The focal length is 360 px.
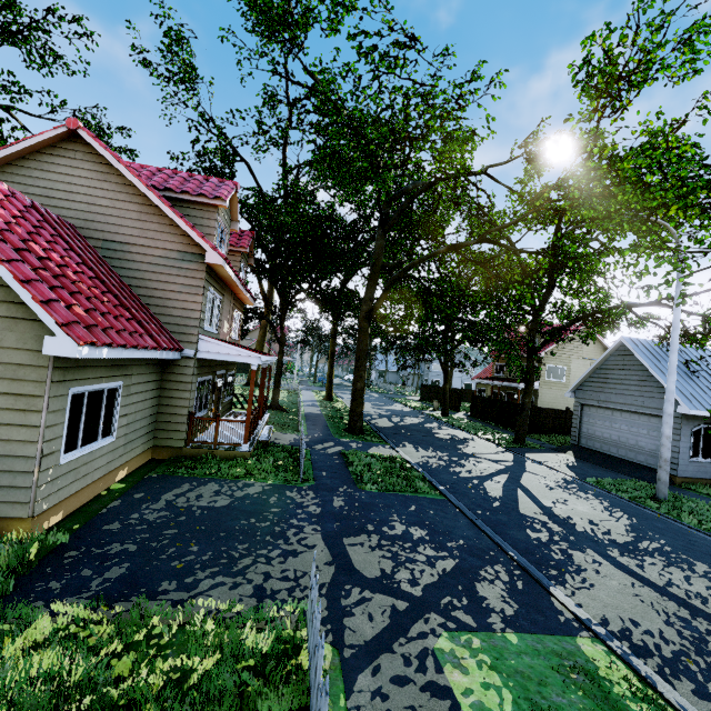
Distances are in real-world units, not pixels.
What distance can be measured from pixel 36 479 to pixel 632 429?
22.3 m

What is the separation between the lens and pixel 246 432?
11.3 m

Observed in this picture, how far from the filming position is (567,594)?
6.46 meters

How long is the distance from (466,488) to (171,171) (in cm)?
1471

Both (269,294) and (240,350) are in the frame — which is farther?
(269,294)

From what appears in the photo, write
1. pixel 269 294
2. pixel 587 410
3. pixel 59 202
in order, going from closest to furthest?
pixel 59 202, pixel 587 410, pixel 269 294

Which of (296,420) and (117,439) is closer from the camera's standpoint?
(117,439)

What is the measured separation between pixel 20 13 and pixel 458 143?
64.0 feet

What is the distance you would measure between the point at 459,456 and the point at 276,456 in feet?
29.2

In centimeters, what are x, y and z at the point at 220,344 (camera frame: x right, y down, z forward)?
(-425, -33, 1120)

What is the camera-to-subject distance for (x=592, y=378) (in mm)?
20125

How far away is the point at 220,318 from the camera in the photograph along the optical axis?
1379 cm

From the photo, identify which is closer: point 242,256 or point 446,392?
point 242,256

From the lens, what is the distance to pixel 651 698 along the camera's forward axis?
4418mm

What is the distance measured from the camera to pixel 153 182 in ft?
36.5

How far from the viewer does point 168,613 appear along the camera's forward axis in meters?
4.41

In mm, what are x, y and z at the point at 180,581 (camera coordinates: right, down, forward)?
(-2586, 3341, 5254)

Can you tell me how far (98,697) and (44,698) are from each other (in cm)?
47

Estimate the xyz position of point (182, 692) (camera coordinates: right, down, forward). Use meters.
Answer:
(-1.66, 3.23, 3.41)

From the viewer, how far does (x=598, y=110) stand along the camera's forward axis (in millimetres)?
12258

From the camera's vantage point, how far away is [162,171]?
12.0m

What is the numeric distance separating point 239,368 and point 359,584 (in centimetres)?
5598

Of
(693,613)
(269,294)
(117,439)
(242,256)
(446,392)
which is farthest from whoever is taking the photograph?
(269,294)
